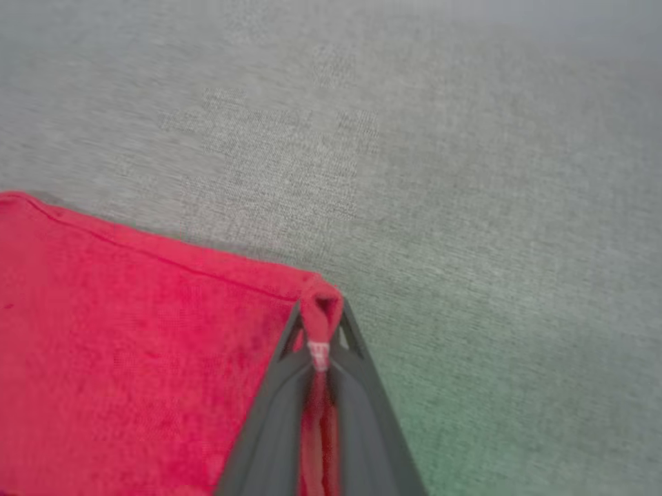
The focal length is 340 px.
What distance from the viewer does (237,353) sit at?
5.19 inches

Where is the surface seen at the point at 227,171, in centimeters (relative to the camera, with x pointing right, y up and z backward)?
(-5.1, 3.7, -16.2)

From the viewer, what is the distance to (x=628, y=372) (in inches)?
5.61

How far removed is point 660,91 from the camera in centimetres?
19.2

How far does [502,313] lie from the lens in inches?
5.78

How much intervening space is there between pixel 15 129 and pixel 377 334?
0.219 meters

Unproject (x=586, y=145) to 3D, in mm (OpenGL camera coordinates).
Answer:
(130, 52, -176)

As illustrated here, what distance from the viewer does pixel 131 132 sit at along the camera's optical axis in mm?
168

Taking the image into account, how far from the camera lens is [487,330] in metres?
0.144

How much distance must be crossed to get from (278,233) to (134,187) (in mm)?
76

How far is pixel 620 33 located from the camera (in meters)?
0.207

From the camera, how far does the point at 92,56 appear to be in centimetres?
18.7

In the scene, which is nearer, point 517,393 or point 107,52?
point 517,393

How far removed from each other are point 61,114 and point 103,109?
0.025 m

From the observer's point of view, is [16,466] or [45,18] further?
[45,18]

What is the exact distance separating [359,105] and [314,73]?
0.105 feet

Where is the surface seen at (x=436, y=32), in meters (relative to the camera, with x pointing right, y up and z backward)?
(0.061, 0.125, -0.197)

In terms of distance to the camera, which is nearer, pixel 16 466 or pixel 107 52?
pixel 16 466

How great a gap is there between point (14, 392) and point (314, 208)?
5.84 inches

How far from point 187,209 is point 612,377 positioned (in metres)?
0.197

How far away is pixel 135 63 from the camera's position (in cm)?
18.5
